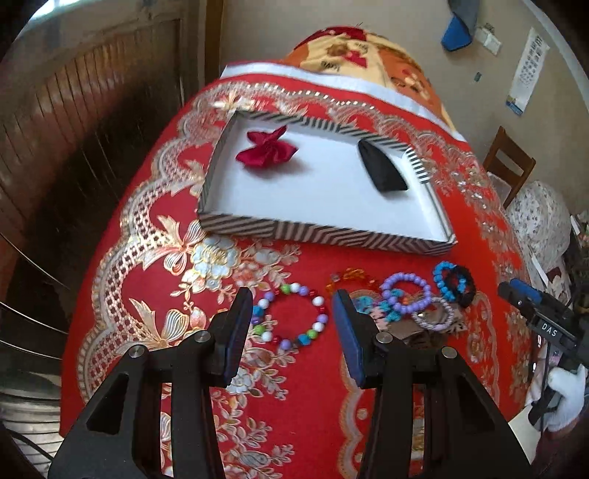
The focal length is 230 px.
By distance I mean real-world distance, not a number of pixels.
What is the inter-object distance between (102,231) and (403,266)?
1.693 ft

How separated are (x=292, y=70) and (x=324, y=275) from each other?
46.9 cm

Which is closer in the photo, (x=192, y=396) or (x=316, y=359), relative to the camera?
(x=192, y=396)

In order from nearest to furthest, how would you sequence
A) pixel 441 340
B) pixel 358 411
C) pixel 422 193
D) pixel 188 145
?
pixel 358 411 → pixel 441 340 → pixel 188 145 → pixel 422 193

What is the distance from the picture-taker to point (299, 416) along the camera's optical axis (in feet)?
0.522

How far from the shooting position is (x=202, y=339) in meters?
0.074

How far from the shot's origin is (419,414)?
164 millimetres

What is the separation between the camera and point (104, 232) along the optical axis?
211 mm

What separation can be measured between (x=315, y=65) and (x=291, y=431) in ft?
2.179

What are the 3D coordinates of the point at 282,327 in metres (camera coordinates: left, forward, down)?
(0.008, 0.202, 0.080)

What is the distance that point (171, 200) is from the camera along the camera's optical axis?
0.826ft

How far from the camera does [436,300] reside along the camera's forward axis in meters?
0.231

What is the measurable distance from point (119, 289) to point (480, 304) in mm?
486

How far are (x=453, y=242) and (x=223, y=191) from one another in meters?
0.312

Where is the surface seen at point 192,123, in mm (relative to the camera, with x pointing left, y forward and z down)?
(178, 342, -212)

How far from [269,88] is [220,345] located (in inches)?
19.24

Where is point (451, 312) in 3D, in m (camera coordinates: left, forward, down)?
(-0.184, 0.205, 0.082)

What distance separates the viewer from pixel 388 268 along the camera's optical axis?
0.842ft

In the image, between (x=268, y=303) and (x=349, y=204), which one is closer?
(x=268, y=303)

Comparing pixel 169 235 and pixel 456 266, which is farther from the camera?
pixel 456 266

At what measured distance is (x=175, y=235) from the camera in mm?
229

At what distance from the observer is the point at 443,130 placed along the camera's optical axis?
1.551 ft

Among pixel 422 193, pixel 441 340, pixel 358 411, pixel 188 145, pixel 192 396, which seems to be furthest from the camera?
pixel 422 193
